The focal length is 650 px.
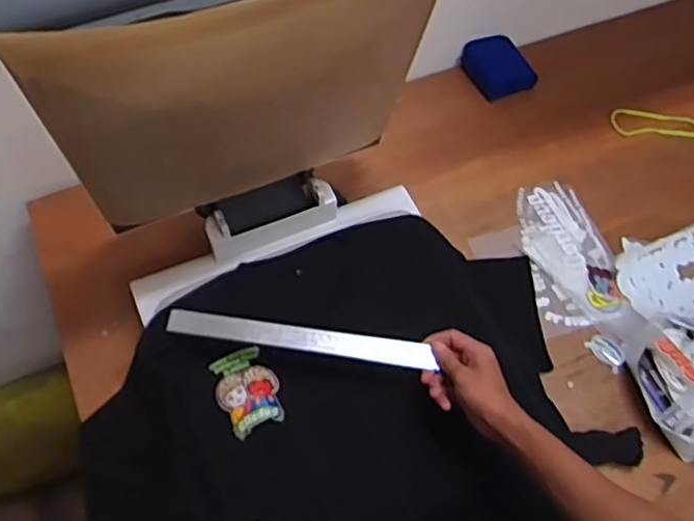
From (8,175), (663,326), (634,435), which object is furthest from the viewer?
(8,175)

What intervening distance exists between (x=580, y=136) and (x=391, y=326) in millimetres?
655

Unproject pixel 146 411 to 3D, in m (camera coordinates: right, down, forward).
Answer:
(-0.253, 0.191, 0.836)

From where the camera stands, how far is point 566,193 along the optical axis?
111.4 cm

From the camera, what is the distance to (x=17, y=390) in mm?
1489

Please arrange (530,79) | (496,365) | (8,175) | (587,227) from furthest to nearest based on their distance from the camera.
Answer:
1. (8,175)
2. (530,79)
3. (587,227)
4. (496,365)

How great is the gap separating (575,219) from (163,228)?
2.198 feet

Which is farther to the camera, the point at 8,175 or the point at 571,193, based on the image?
the point at 8,175

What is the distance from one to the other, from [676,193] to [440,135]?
440mm

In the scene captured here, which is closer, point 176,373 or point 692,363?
point 176,373

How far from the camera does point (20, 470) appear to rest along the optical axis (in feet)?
4.894

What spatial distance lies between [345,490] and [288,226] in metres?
0.383

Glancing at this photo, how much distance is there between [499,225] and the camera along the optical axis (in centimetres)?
109.4

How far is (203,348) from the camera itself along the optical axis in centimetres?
81.7

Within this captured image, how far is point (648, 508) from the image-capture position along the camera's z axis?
57.1cm

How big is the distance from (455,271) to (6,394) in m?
1.118

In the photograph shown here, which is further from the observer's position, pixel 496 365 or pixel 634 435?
pixel 634 435

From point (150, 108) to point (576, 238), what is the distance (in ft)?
2.329

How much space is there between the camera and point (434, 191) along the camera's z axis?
1120mm

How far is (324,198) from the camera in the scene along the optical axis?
0.934 meters

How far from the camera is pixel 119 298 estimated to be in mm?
964

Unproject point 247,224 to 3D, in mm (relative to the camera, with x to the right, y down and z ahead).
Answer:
(-143, -52, 947)

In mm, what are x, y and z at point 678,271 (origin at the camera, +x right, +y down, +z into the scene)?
(541, 18, 1042)
